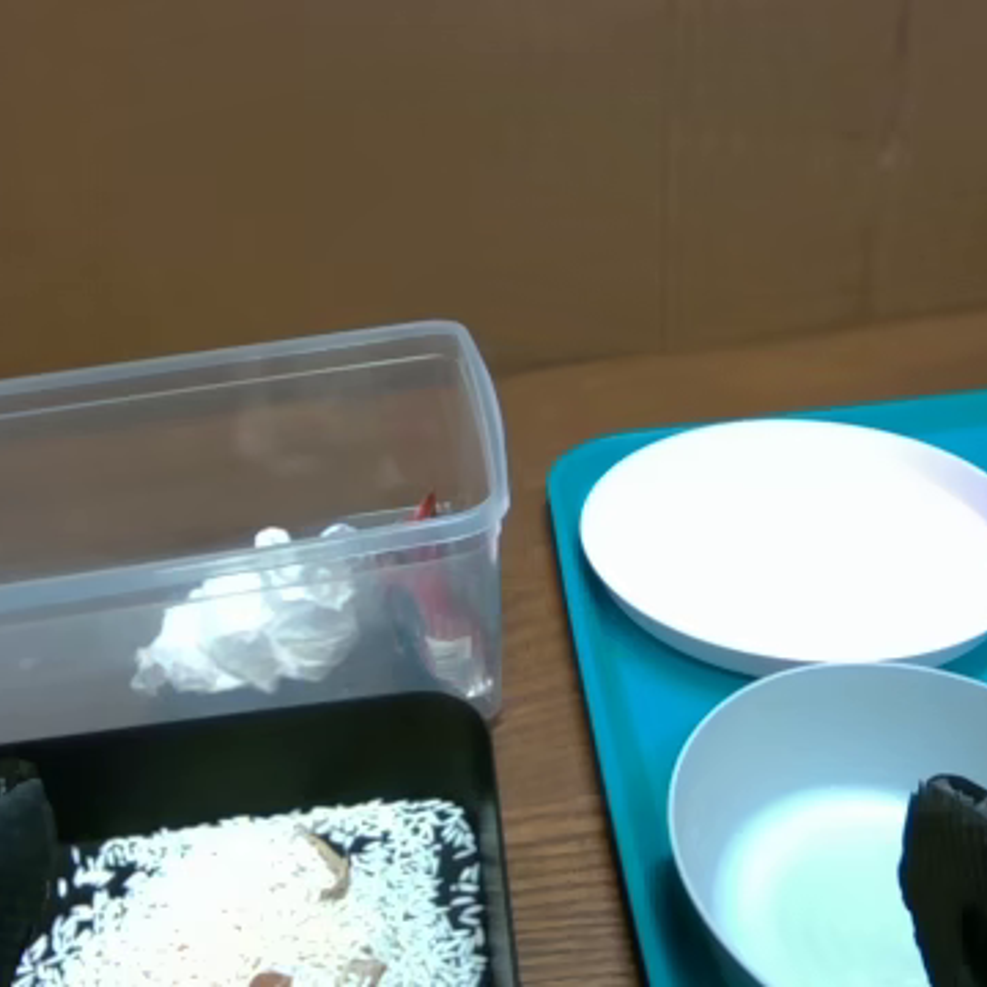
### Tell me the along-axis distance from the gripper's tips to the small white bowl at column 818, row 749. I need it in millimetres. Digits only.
139

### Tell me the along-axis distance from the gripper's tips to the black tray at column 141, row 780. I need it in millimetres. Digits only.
147

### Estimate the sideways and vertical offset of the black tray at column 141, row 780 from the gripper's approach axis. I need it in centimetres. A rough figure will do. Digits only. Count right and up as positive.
-11, -14

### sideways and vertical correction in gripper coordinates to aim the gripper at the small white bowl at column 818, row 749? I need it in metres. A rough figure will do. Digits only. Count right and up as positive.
0.10, -0.12

